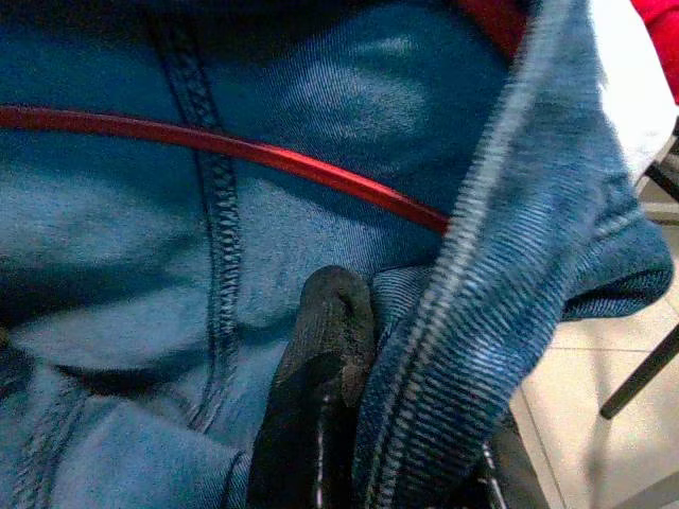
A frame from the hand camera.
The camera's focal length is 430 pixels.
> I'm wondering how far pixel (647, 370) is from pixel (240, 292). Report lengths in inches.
38.9 in
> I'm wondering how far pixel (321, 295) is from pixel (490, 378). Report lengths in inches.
1.4 in
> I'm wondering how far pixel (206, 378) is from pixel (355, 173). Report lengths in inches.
3.1 in
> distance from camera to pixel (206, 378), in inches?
5.1 in
